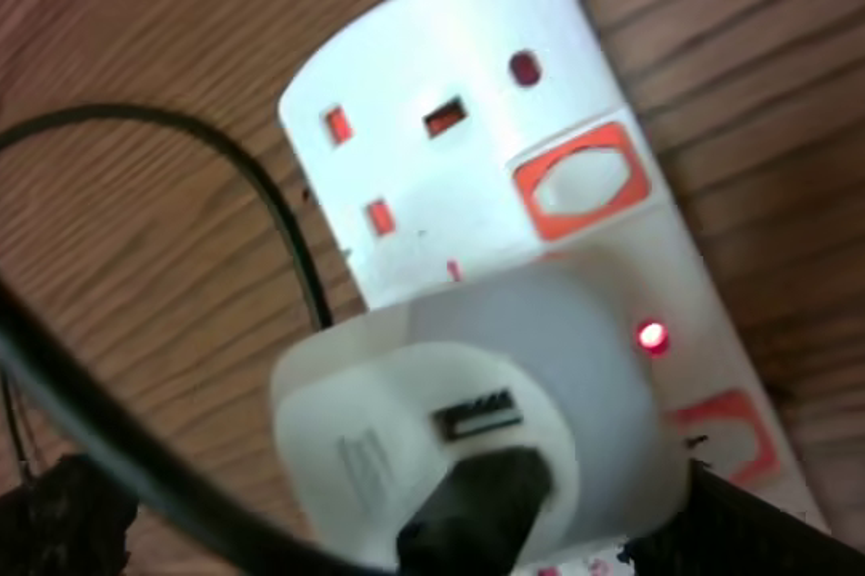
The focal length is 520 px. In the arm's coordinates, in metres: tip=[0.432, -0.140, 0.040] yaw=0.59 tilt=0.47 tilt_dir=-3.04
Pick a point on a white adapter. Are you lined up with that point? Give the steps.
White adapter: pixel (426, 384)
Spot straight below the gripper: (389, 476)
Offset right in the image: about 0.011 m
Offset up in the image: about 0.024 m
Image right, in the arm's axes = (cos(yaw), sin(yaw)) = (cos(0.59), sin(0.59)) = (0.831, 0.556)
Image up, in the arm's axes = (-sin(yaw), cos(yaw)) = (-0.556, 0.831)
Move = offset right * image right + offset up * image up = 0.011 * (0.831, 0.556) + 0.024 * (-0.556, 0.831) = (-0.004, 0.026) m
Goal = tip + move = (0.432, -0.140) + (-0.004, 0.026) = (0.428, -0.114) m
Distance to move = sqrt((-0.004)^2 + 0.026^2) = 0.026 m
Lined up (within 0.02 m)? 0.026 >= 0.02, so no
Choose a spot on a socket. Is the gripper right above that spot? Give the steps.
Socket: pixel (446, 144)
Spot straight below the gripper: (389, 476)
Offset right in the image: about 0.001 m
Offset up in the image: about 0.059 m
Image right, in the arm's axes = (cos(yaw), sin(yaw)) = (cos(0.59), sin(0.59)) = (0.831, 0.556)
Image up, in the arm's axes = (-sin(yaw), cos(yaw)) = (-0.556, 0.831)
Move = offset right * image right + offset up * image up = 0.001 * (0.831, 0.556) + 0.059 * (-0.556, 0.831) = (-0.032, 0.050) m
Goal = tip + move = (0.432, -0.140) + (-0.032, 0.050) = (0.400, -0.090) m
Distance to move = sqrt((-0.032)^2 + 0.050^2) = 0.059 m
Lined up (within 0.02 m)? 0.059 >= 0.02, so no
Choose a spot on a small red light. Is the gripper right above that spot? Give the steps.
Small red light: pixel (654, 335)
Spot straight below the gripper: (389, 476)
Offset right in the image: about 0.042 m
Offset up in the image: about 0.026 m
Image right, in the arm's axes = (cos(yaw), sin(yaw)) = (cos(0.59), sin(0.59)) = (0.831, 0.556)
Image up, in the arm's axes = (-sin(yaw), cos(yaw)) = (-0.556, 0.831)
Move = offset right * image right + offset up * image up = 0.042 * (0.831, 0.556) + 0.026 * (-0.556, 0.831) = (0.020, 0.045) m
Goal = tip + move = (0.432, -0.140) + (0.020, 0.045) = (0.452, -0.095) m
Distance to move = sqrt(0.020^2 + 0.045^2) = 0.049 m
Lined up (within 0.02 m)? 0.049 >= 0.02, so no
